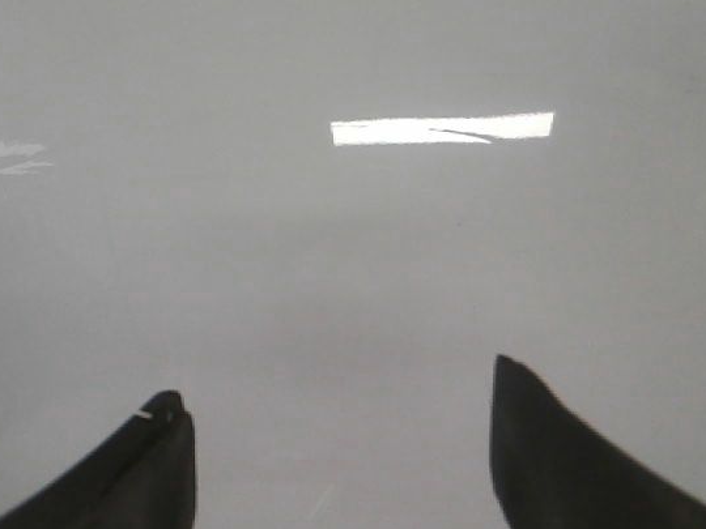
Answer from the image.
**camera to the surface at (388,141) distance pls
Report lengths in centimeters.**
approximately 38 centimeters

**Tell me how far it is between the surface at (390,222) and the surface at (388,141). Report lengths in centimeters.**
approximately 5 centimeters

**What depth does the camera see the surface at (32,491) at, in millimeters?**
approximately 422 millimeters

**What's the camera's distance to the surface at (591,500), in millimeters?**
approximately 80 millimeters

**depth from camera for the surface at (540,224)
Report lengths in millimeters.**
approximately 379 millimeters

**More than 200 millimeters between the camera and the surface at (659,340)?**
yes

